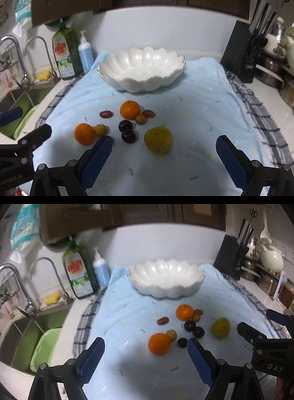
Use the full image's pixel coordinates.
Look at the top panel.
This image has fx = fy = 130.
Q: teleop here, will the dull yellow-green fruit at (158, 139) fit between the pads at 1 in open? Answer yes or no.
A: no
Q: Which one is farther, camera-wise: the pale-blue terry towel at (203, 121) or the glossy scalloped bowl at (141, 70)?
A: glossy scalloped bowl
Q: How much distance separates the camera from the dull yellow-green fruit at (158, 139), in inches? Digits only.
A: 7.6
